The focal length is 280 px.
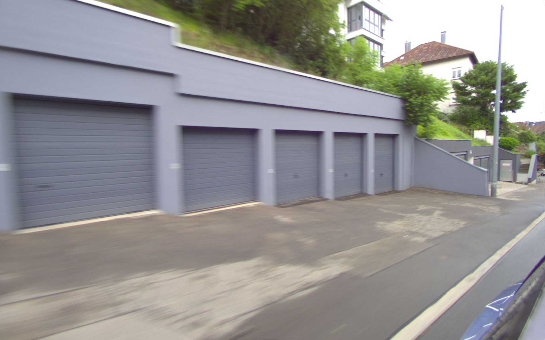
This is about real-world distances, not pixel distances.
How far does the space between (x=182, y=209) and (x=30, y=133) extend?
3.30 meters

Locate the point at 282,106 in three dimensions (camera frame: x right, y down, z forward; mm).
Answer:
(423, -1799, 8713)

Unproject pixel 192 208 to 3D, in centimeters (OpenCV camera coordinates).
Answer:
(-194, 103, 717)

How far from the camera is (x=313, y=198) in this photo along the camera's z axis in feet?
32.4

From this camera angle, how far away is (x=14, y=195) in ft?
16.2

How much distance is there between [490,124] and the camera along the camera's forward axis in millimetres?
29107

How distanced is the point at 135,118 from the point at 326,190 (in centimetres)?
669

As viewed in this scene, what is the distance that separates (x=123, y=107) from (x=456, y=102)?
39.3 metres

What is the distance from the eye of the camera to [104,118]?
586 cm

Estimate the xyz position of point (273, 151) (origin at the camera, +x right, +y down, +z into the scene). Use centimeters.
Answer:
(13, -45, 852)

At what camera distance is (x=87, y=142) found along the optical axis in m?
5.68

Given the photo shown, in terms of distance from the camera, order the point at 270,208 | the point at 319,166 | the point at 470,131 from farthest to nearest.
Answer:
the point at 470,131, the point at 319,166, the point at 270,208

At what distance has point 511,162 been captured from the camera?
25.8 metres

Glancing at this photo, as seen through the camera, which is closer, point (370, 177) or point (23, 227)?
point (23, 227)

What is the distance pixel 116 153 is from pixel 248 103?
3567 millimetres

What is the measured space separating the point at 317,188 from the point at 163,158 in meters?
5.84

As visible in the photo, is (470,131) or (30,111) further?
(470,131)

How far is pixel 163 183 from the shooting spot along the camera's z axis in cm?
641

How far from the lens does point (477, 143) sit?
2268cm

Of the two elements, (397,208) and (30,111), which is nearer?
(30,111)

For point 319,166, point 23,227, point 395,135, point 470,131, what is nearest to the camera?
point 23,227

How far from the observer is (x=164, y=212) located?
6.35 meters

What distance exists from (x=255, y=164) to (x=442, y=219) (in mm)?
5362
